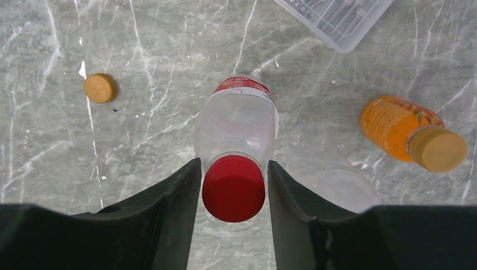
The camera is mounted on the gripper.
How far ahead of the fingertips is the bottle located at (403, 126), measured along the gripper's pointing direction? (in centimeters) 8.4 centimeters
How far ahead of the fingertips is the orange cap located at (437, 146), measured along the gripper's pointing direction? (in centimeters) 5.0 centimeters
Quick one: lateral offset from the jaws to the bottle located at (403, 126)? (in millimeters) 169 millimeters right
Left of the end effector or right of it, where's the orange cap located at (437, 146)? right
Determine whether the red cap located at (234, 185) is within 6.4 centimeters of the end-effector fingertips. yes
